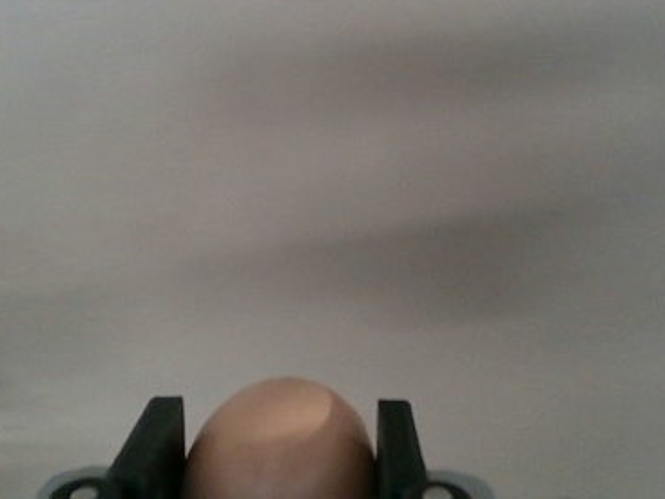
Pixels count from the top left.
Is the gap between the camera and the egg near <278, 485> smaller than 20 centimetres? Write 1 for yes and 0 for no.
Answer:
1
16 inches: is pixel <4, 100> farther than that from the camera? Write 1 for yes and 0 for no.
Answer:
0
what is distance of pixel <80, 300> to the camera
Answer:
Its depth is about 31.7 centimetres.
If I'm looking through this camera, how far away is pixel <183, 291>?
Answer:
Depth: 31.9 centimetres.
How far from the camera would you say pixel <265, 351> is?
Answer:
33.5 centimetres, roughly.
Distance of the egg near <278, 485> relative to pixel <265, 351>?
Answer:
That's roughly 20.0 centimetres.
